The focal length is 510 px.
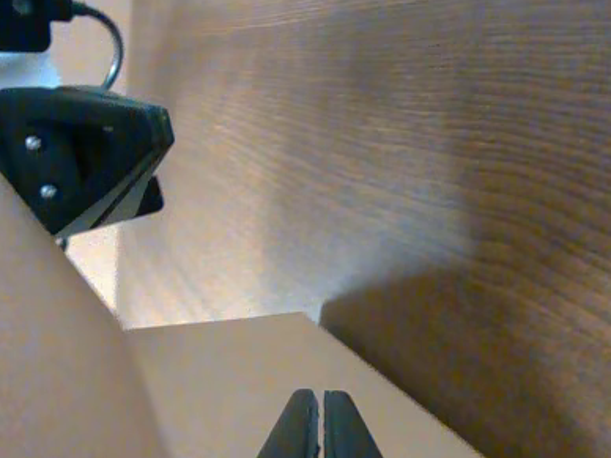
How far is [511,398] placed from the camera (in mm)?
174

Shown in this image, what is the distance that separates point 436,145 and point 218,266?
0.915 feet

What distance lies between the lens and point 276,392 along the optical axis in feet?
0.646

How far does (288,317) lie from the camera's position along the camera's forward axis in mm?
279

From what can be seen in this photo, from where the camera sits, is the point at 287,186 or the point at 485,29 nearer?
the point at 485,29

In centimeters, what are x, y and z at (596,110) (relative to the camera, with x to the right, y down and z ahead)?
(8.6, -3.5, 14.7)

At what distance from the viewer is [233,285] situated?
0.410 metres

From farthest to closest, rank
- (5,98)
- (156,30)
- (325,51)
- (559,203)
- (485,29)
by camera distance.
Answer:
(156,30), (325,51), (5,98), (485,29), (559,203)

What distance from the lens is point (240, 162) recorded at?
40.2cm

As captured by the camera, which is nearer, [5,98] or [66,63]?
[5,98]

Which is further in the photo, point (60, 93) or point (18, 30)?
point (18, 30)

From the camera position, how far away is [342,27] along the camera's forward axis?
271 millimetres

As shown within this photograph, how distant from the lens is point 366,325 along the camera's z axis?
0.250 meters

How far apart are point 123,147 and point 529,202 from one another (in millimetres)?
152

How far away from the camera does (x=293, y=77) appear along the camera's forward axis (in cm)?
32.2

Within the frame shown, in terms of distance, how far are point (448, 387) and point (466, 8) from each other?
5.81 inches

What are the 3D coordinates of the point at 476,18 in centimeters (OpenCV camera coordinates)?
(6.4, -7.9, 18.7)

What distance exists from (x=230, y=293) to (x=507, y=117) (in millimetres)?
290

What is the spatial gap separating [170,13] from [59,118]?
0.452 meters

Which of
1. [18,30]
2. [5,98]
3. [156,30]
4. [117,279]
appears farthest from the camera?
[117,279]

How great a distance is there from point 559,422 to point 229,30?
38.0 cm

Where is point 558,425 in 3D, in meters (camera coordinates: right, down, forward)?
(0.080, 0.062, 0.158)

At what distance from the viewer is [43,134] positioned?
8.35 inches
